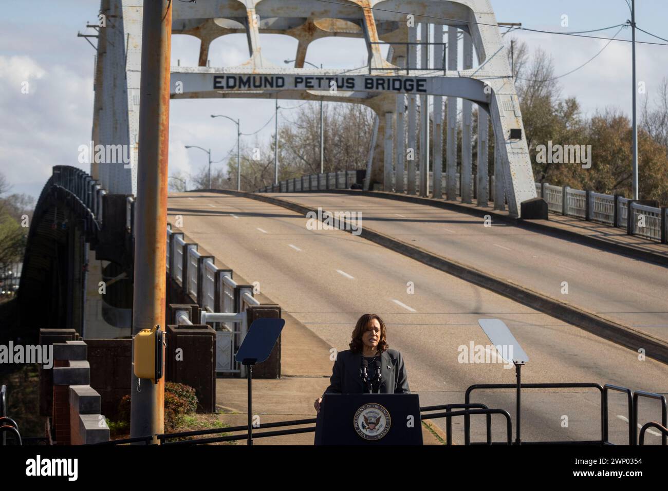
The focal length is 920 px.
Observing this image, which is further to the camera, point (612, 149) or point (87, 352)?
point (612, 149)

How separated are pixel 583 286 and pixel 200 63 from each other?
129 feet

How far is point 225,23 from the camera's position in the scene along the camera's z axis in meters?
53.6

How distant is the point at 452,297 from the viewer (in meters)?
22.1

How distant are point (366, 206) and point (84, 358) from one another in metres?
32.6

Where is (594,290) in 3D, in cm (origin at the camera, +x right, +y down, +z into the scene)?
(638, 111, 2247)

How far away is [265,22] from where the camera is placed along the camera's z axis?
50.8 metres

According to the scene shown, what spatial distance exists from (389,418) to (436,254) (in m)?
21.3

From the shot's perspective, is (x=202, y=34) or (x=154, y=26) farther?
(x=202, y=34)

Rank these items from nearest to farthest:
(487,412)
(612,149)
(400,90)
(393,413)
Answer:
(393,413) < (487,412) < (400,90) < (612,149)

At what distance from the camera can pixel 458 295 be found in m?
22.4

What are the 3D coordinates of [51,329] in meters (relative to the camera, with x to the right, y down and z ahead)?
(-4.29, 1.28, 13.92)

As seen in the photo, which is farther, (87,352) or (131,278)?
(131,278)

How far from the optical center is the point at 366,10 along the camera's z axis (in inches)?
1624

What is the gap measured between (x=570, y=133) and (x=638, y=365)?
53444 mm

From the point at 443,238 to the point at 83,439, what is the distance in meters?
23.2

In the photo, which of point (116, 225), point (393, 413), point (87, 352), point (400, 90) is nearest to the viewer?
point (393, 413)

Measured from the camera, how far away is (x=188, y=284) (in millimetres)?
21891

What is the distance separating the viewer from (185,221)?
117ft

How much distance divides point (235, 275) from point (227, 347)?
7.04m

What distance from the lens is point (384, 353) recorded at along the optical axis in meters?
7.37

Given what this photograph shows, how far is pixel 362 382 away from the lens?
23.7ft

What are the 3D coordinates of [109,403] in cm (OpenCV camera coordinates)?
(-309, 217, 1260)
